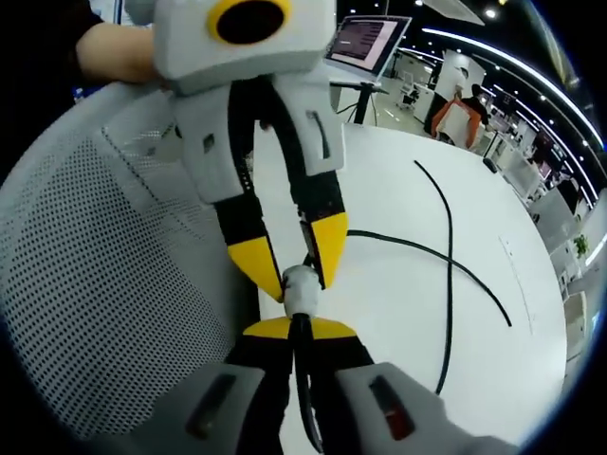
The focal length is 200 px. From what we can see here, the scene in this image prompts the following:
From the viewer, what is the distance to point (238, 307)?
204mm

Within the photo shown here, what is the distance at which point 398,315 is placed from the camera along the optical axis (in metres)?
0.211

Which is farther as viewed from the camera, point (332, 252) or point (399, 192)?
point (399, 192)

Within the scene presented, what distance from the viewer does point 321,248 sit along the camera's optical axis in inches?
4.42

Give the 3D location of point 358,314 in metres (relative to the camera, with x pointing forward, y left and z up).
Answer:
(0.209, -0.061, -0.096)

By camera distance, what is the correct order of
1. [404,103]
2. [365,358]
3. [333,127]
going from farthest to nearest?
[404,103], [333,127], [365,358]

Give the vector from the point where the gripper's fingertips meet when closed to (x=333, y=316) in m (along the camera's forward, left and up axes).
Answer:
(0.081, -0.028, -0.033)

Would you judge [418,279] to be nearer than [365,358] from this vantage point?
No

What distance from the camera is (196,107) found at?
6.7 cm

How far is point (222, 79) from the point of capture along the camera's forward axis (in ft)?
0.200

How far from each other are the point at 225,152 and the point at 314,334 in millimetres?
94

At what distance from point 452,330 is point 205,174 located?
1.068 ft

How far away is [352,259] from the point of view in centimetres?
25.3

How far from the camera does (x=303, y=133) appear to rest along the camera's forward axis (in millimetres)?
88

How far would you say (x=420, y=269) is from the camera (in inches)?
10.00

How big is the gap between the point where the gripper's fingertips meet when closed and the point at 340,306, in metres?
0.098

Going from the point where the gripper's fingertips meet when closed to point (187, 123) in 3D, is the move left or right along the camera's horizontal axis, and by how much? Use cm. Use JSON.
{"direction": "left", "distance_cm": 5.7}

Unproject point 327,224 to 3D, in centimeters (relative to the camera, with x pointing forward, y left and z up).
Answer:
(10.9, -1.3, 0.3)

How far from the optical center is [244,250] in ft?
0.348

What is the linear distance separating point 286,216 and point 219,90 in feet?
0.722

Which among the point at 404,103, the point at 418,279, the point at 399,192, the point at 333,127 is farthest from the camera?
the point at 404,103

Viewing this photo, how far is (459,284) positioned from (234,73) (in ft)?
1.202

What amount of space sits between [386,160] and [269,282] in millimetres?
420

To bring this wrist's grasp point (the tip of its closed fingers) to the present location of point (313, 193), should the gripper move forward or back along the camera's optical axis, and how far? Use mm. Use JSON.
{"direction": "back", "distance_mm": 23}

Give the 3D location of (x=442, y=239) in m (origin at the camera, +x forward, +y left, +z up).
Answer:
(0.295, -0.245, -0.016)

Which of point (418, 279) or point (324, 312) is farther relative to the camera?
point (418, 279)

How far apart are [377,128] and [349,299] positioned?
21.55 inches
